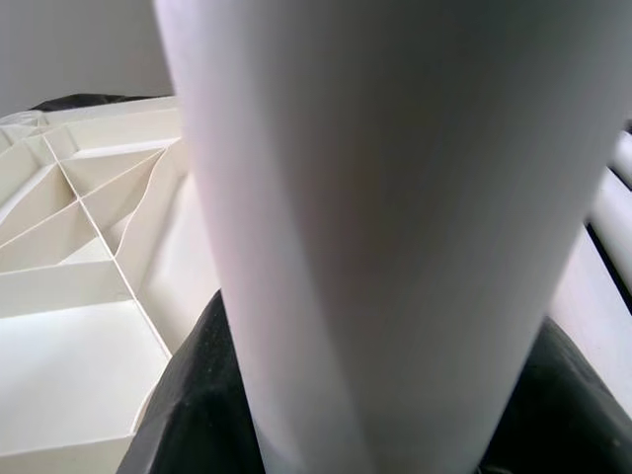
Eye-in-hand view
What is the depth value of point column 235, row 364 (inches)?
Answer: 2.4 inches.
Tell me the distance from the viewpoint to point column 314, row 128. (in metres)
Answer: 0.044 metres.
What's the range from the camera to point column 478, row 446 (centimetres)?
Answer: 6.1 centimetres.
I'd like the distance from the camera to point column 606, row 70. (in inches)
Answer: 1.6 inches.
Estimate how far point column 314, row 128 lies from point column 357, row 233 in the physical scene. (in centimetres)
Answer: 1.3 centimetres.
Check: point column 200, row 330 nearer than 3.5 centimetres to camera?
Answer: No.
